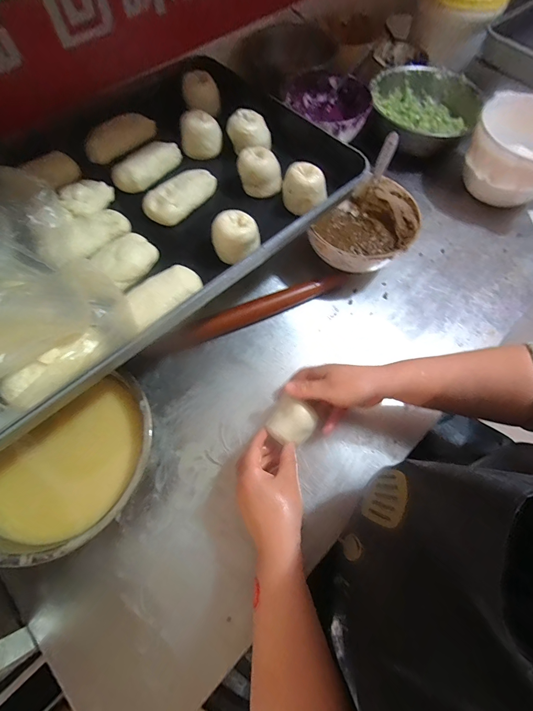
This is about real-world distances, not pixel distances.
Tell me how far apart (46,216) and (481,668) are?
560 mm

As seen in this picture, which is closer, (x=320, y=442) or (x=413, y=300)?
(x=320, y=442)

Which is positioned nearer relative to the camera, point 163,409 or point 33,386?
point 33,386

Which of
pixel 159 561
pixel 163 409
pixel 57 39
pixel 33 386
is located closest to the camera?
pixel 33 386

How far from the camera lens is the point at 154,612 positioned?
0.36 m

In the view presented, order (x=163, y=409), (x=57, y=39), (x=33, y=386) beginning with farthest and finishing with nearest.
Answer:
(x=57, y=39)
(x=163, y=409)
(x=33, y=386)

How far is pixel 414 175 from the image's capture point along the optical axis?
0.67 m

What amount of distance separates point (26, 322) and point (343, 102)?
733mm

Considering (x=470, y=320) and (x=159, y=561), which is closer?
(x=159, y=561)

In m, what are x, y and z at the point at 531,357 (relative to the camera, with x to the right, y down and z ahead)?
(0.269, 0.002, 0.330)

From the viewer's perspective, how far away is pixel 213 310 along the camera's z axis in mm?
520

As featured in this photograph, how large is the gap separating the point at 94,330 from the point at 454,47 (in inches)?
39.97

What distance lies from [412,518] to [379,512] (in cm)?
3.4

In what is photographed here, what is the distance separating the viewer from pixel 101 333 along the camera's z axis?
348 millimetres

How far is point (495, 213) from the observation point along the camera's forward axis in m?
0.64

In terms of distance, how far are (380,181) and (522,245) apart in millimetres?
297

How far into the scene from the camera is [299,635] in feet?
0.92

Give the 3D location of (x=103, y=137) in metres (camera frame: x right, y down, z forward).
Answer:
(-0.249, -0.333, 0.497)

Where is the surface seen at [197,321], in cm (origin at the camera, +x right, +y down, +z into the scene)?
(-10.8, -5.4, 50.7)

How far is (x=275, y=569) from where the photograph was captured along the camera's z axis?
309 millimetres

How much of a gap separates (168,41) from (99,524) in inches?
32.45

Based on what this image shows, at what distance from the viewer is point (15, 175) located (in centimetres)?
38.9

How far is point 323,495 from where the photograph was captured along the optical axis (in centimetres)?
41.5
